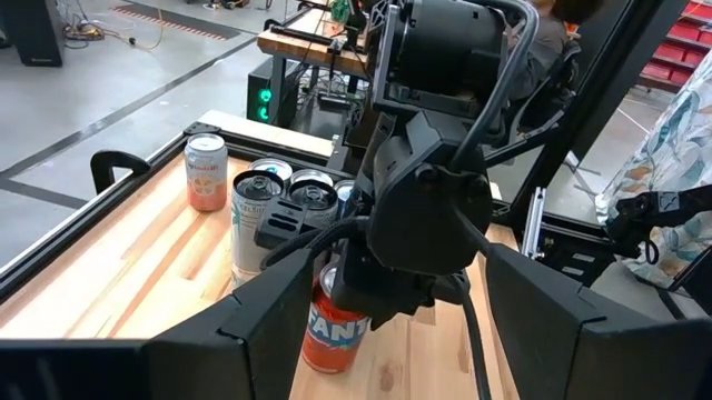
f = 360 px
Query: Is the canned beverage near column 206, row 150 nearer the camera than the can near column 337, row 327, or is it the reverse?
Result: The can
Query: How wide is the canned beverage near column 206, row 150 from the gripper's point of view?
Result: 2.4 in
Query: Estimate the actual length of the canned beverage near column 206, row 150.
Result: 5.1 in
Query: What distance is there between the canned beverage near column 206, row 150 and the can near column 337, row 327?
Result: 14.5 in
